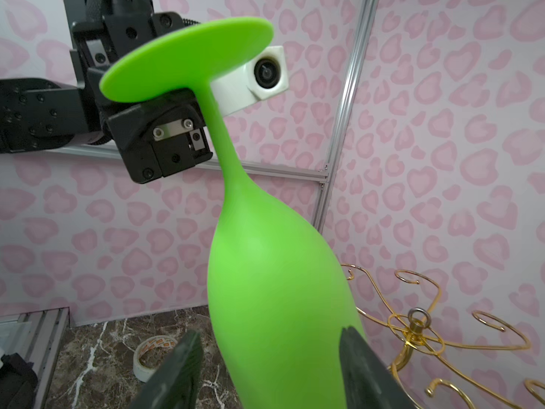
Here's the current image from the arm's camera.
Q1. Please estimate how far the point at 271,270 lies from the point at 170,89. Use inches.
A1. approx. 3.4 inches

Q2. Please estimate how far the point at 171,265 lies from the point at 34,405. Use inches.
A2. approx. 14.1 inches

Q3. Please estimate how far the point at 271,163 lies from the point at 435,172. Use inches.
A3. approx. 17.2 inches

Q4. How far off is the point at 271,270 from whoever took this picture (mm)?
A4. approx. 110 millimetres

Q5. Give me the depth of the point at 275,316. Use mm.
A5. approx. 110 millimetres

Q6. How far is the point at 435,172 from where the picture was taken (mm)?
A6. approx. 606 millimetres

